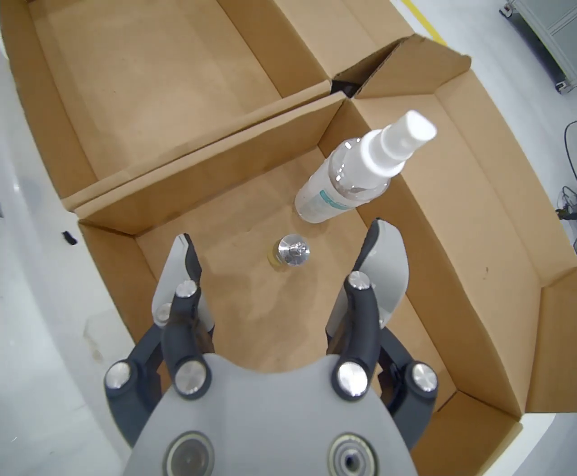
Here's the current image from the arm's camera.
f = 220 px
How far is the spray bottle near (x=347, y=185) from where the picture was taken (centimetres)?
12.6 cm
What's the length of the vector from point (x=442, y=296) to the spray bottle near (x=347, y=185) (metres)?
0.148 m
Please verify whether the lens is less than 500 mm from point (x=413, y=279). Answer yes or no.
Yes
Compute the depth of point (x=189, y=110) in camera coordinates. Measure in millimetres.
207 mm
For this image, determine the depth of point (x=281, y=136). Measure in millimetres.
171 mm
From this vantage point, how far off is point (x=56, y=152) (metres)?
0.138 m
